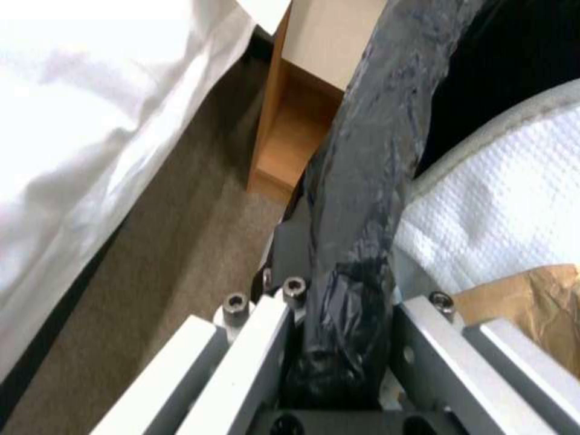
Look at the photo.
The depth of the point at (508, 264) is 16 cm.
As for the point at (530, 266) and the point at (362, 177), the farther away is the point at (530, 266).
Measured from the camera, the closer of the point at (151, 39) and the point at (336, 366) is the point at (336, 366).
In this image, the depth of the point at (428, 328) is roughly 8 cm.
